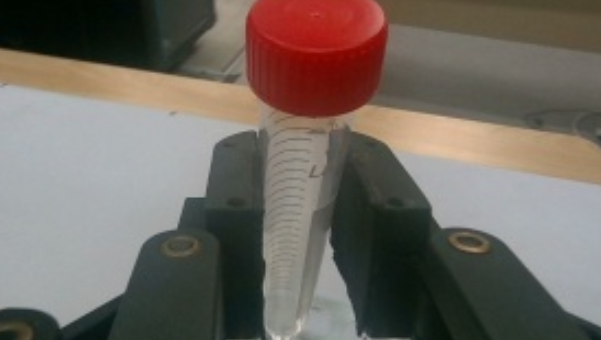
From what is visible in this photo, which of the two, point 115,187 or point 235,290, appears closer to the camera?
point 235,290

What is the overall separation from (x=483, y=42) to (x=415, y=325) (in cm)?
239.9

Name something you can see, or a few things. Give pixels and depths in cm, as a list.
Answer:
- red-capped tube (303, 148): 7.3 cm

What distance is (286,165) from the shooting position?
0.251 feet

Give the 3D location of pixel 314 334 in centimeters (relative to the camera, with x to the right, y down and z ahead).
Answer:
(0.6, 6.8, 19.7)

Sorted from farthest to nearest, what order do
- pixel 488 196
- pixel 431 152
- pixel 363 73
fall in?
pixel 431 152 > pixel 488 196 > pixel 363 73

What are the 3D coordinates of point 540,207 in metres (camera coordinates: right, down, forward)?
(0.182, 0.029, 0.377)

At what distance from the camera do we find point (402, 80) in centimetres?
197.0

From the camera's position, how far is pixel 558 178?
1.445 feet

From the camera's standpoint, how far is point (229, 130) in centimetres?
43.5

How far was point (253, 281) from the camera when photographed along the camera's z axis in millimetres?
79

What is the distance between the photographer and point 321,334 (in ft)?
0.648

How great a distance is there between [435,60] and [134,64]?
1.259m

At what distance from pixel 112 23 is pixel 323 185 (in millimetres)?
1618

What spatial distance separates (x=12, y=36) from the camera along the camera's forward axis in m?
1.276

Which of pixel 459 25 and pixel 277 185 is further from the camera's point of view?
pixel 459 25

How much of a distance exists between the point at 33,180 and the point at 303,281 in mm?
348

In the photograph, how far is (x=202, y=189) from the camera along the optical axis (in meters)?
0.374
